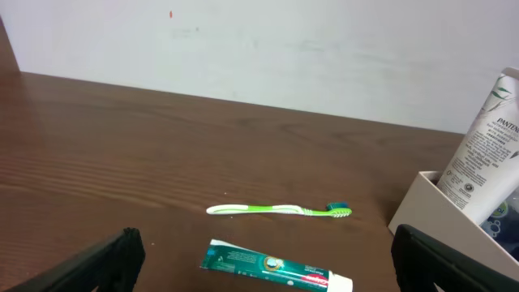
Prompt: In which direction and by how much should the end effector translate sideways to align with the tube at column 231, row 259 (cm)? Answer in JSON. Use signs: + is right.
Response: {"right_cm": -2.9}

Prompt: distance gripper fingertips→the green toothbrush at column 337, row 209 (cm)? Answer in JSON.
Response: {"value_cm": 27.9}

Prompt: How far in the gripper's pointing direction does the tube at column 231, row 259 lie beyond the fingertips (cm)? Answer in JSON.
Response: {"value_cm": 11.4}

